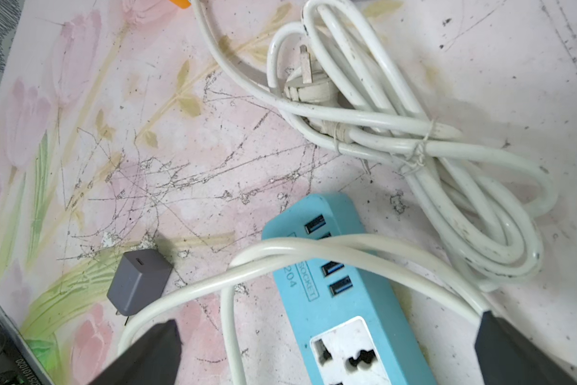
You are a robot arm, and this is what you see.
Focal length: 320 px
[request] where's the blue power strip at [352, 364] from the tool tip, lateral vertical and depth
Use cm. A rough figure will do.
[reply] Right 1 cm, down 7 cm, forward 4 cm
